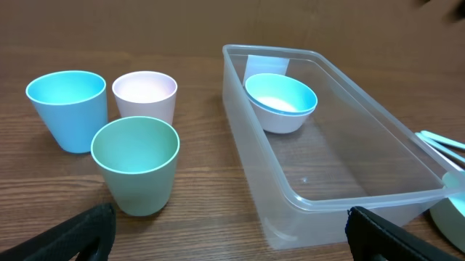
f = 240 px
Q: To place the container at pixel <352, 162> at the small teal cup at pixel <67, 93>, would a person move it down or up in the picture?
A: Up.
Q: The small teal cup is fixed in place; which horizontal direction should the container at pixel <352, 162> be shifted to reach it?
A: Left.
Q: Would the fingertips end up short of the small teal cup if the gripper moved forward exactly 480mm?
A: Nope.
